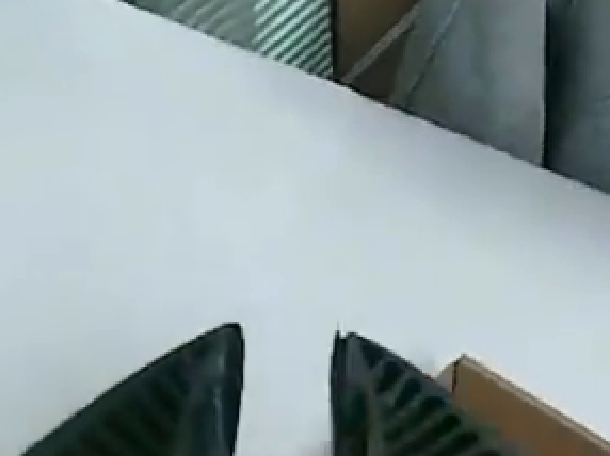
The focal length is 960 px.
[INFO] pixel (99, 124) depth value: 58.6 centimeters
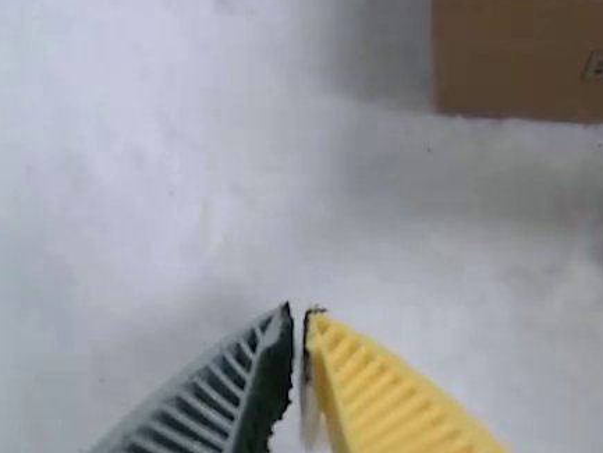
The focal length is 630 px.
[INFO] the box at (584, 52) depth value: 13.7 centimeters
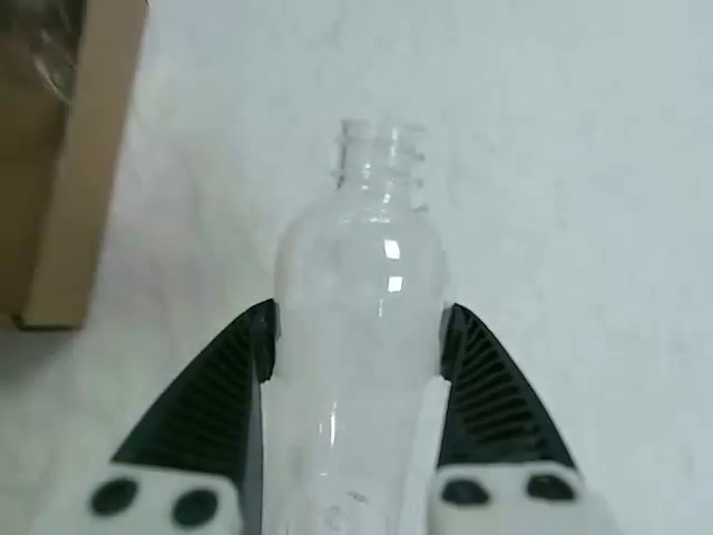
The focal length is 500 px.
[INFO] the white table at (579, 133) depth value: 25.7 centimeters
